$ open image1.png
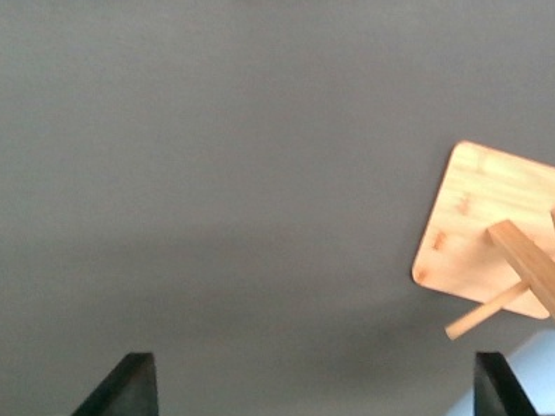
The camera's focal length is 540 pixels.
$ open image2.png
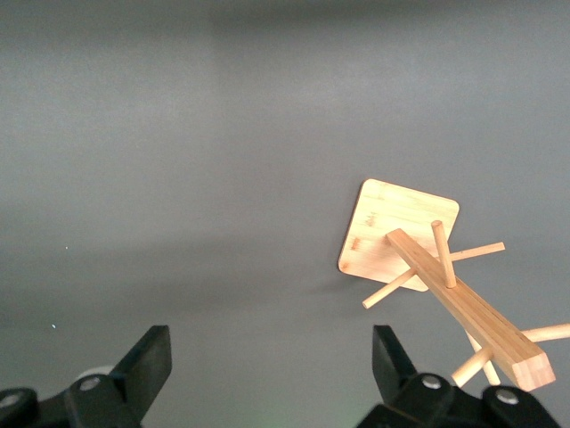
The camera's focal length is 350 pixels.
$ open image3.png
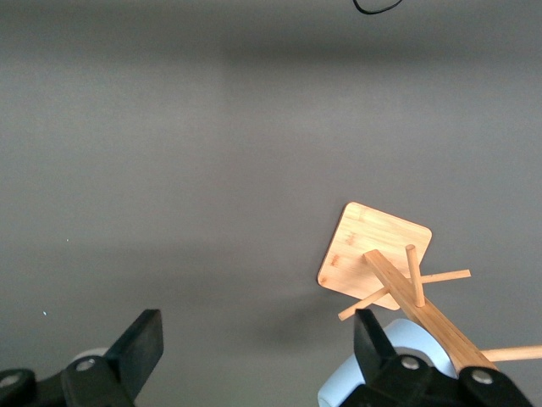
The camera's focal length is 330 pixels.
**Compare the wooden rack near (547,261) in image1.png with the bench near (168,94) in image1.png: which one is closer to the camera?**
The closer one is the wooden rack.

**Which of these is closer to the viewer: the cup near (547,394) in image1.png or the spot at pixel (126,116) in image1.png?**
The cup near (547,394) in image1.png is closest.

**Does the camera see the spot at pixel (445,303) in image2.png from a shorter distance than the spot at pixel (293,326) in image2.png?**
Yes.

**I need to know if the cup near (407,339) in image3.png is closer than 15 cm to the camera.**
No.

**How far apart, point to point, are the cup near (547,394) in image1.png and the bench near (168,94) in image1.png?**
Straight line: 44.5 cm.

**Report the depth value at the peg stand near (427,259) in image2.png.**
Its depth is about 41.9 cm.

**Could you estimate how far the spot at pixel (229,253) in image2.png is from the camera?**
The spot at pixel (229,253) in image2.png sits about 57.7 cm away.

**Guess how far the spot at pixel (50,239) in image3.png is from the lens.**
About 58.9 cm from the camera.

